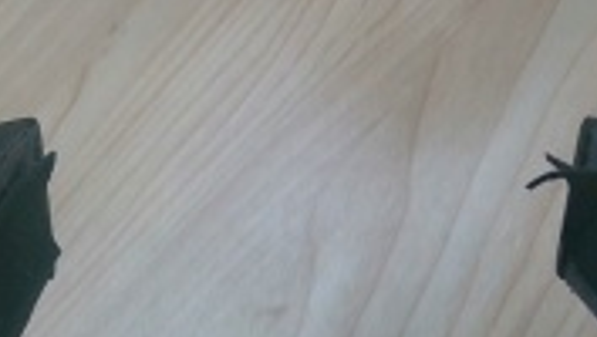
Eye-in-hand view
By what amount is the surface at (288, 163) deeper than the surface at (11, 254) (centimetres)?
11.9

Estimate depth: the surface at (187, 139). I need it in centimetres.
21.8

Looking at this photo, what's the depth of the surface at (210, 1) (centimetres)?
24.0

is the camera less than 40 cm away from the surface at (548, 146)
Yes or no?
yes

The surface at (237, 237) — depth (centimetres)?
20.0

Let me know whether the surface at (484, 183) is farther from the camera than 9.7 cm. Yes or no?
yes

